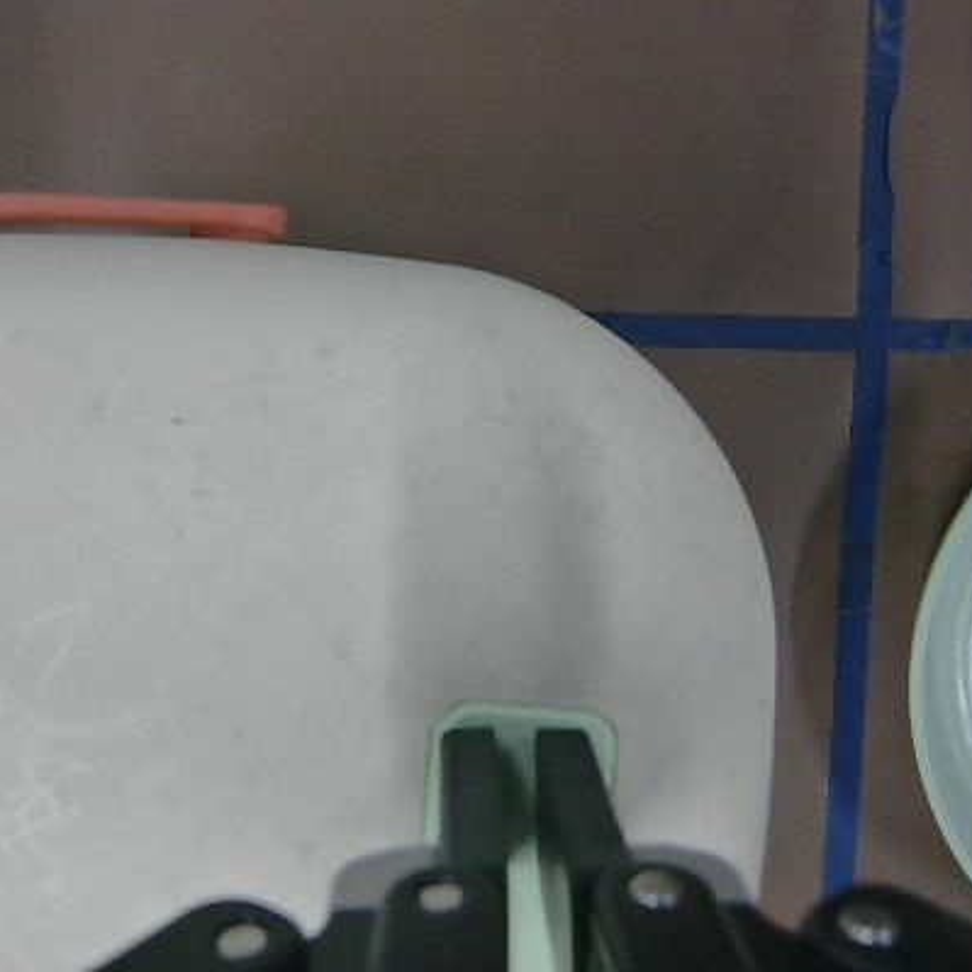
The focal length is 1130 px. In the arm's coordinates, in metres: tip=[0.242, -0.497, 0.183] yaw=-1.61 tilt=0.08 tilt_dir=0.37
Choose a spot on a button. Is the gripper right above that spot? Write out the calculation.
Button: at (522, 729)
Spot straight below the gripper: (490, 564)
Error right in the image ≈ 0.001 m
Error up in the image ≈ 0.011 m, after correcting for the viewing angle (in raw pixels, the point is below the landing spot)
Image right, in the arm's axes = (cos(yaw), sin(yaw)) = (cos(-1.61), sin(-1.61)) = (-0.039, -0.999)
Image up, in the arm's axes = (-sin(yaw), cos(yaw)) = (0.999, -0.039)
Move = error right · image right + error up · image up = 0.001 · (-0.039, -0.999) + 0.011 · (0.999, -0.039) = (0.011, -0.001) m
Goal = tip + move = (0.242, -0.497) + (0.011, -0.001) = (0.253, -0.498) m
Distance to move = √(0.011² + (-0.001)²) = 0.011 m
Lined up (within 0.02 m)? 0.011 < 0.02, so yes
